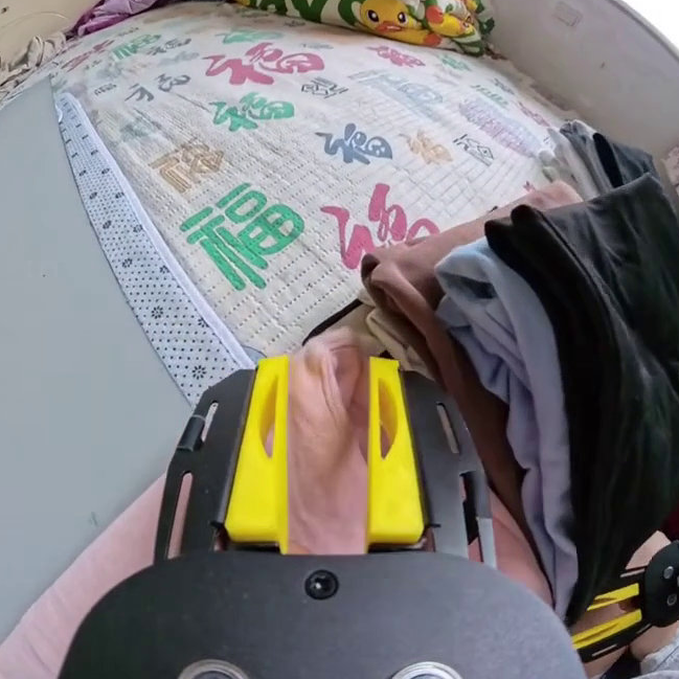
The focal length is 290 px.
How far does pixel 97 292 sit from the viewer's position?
21.8 cm

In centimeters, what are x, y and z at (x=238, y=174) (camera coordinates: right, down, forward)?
(-11.7, -19.5, 30.2)

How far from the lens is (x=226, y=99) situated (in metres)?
0.355

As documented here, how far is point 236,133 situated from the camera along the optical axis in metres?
0.328

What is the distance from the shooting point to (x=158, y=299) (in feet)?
0.754

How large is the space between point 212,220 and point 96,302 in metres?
0.142

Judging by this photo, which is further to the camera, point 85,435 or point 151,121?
point 151,121

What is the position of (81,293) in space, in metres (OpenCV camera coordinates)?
(-0.247, -0.047, 0.213)

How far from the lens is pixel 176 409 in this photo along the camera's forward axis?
0.627 ft

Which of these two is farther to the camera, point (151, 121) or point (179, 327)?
point (151, 121)

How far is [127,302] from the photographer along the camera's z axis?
22.2 centimetres

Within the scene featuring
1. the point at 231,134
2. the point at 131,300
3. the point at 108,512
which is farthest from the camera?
the point at 231,134

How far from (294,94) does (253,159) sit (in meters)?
0.196

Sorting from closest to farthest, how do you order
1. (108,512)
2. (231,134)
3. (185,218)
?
(108,512)
(185,218)
(231,134)

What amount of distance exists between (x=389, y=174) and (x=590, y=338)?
30.6 cm

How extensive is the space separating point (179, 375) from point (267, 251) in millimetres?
143

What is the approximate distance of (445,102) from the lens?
0.466m

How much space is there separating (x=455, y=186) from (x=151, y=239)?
15.04 inches

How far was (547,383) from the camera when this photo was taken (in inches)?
6.24

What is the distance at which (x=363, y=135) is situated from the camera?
36.2cm

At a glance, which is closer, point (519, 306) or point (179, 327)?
point (519, 306)

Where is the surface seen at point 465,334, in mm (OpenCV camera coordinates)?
(91, -4, 203)

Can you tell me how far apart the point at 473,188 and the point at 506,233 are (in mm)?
280
